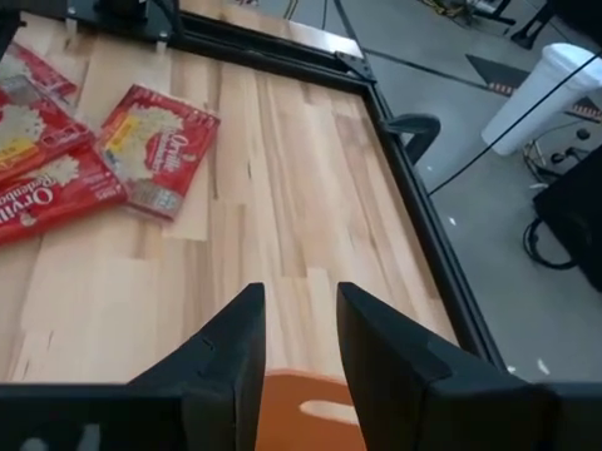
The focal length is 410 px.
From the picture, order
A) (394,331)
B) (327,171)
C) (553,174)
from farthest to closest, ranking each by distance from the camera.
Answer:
(553,174), (327,171), (394,331)

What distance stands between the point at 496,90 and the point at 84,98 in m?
3.426

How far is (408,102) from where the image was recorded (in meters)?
2.572

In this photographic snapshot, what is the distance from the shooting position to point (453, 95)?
9.454 feet

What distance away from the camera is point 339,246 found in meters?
0.431

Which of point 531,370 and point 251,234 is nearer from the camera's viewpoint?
point 251,234

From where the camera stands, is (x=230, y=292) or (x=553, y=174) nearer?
(x=230, y=292)

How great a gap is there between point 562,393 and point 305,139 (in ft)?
1.634

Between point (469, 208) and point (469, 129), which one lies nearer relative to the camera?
point (469, 208)

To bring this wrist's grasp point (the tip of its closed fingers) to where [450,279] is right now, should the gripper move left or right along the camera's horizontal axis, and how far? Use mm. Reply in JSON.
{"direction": "right", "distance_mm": 156}

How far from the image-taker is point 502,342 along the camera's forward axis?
5.298 feet

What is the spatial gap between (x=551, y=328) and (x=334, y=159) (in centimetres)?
168.3

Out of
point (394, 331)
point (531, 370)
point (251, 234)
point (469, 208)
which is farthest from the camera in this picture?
point (469, 208)

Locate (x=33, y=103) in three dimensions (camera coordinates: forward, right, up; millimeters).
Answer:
(343, -240, 110)

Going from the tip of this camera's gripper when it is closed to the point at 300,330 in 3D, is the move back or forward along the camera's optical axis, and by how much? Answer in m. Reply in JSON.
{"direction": "forward", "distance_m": 0.242}

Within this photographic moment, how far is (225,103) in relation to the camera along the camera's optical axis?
502mm

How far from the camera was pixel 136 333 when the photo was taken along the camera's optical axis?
0.291 metres

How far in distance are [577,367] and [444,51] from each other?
2.564m

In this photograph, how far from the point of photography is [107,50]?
47.5cm

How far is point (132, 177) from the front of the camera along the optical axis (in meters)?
0.358

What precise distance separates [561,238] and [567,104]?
30.24 inches

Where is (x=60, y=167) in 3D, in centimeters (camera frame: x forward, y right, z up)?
(32.2, -20.0, 4.9)

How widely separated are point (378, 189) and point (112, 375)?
1.208 feet

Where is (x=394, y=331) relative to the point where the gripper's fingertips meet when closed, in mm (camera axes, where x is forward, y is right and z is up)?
(-32, 16, 0)

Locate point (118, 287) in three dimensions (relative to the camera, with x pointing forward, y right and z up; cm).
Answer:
(30.6, -14.3, -4.9)

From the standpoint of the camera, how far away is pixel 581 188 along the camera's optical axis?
6.824 feet

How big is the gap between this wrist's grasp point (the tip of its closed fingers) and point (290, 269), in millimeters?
278
